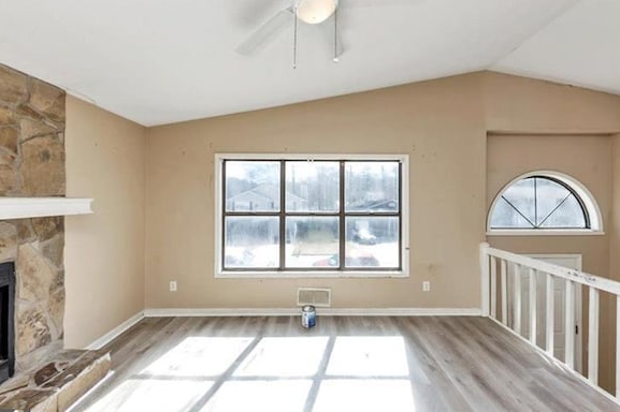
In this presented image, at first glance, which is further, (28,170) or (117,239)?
(117,239)

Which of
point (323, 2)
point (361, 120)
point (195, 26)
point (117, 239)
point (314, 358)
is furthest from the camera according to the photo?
point (361, 120)

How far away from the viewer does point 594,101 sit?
416 cm

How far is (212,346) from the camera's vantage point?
3188mm

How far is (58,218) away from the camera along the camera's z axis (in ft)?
8.78

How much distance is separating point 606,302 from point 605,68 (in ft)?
9.67

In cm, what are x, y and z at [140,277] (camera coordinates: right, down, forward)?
(-204, 86, 391)

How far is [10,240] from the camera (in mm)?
2284

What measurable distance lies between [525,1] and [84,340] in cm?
469

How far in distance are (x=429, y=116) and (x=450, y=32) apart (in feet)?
4.48

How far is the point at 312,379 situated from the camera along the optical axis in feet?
8.54

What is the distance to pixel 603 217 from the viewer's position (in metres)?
4.38

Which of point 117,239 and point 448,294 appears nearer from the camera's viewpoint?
point 117,239

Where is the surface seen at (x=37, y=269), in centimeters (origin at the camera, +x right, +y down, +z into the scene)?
(-210, 49, 250)

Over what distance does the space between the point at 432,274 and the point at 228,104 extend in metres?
3.19

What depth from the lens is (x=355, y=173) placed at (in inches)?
166

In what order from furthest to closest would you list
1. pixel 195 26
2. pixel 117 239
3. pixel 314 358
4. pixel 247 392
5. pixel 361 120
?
pixel 361 120 → pixel 117 239 → pixel 314 358 → pixel 247 392 → pixel 195 26

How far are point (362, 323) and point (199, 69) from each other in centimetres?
313

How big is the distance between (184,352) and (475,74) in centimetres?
458

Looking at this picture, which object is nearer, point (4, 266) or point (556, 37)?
point (4, 266)

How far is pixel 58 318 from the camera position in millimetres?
2680

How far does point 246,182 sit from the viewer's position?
13.7 feet

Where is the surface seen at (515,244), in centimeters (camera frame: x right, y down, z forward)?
(274, 51, 437)
